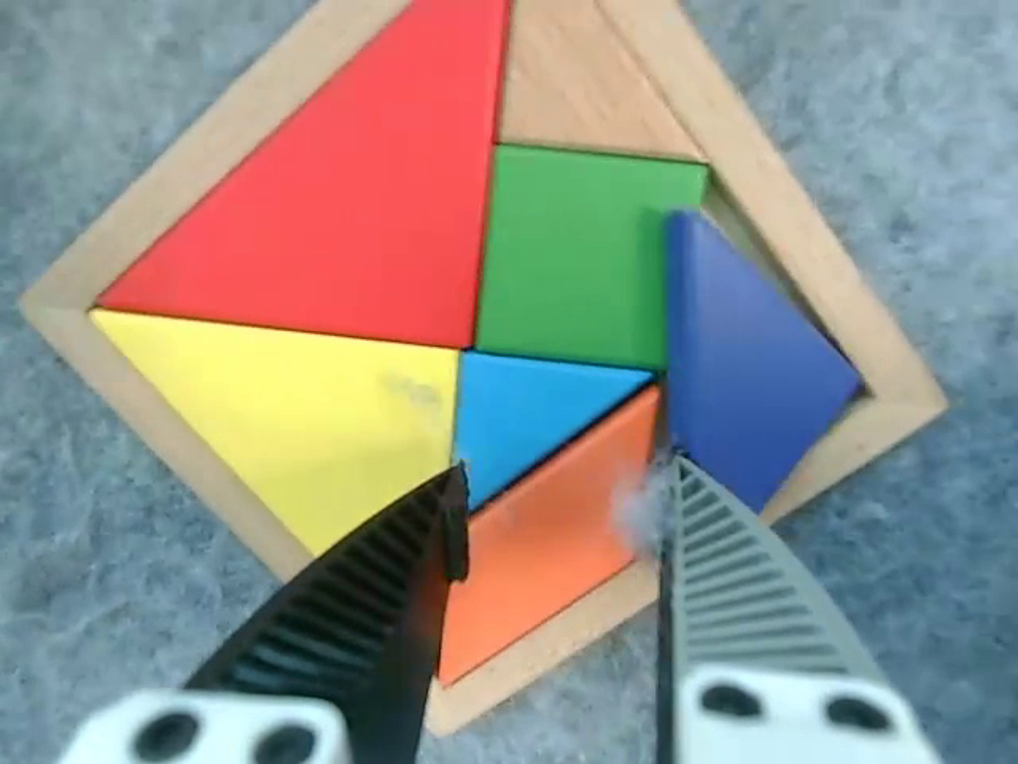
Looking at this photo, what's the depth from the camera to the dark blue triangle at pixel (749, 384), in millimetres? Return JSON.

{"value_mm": 127}

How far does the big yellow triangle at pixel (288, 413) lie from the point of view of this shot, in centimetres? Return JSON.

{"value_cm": 13}

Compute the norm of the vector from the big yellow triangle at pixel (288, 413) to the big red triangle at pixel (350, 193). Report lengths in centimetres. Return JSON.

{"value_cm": 4}

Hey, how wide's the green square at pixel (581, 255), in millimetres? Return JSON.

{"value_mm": 30}

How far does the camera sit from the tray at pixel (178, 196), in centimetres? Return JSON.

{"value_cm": 13}

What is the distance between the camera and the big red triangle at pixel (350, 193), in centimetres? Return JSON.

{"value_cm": 12}

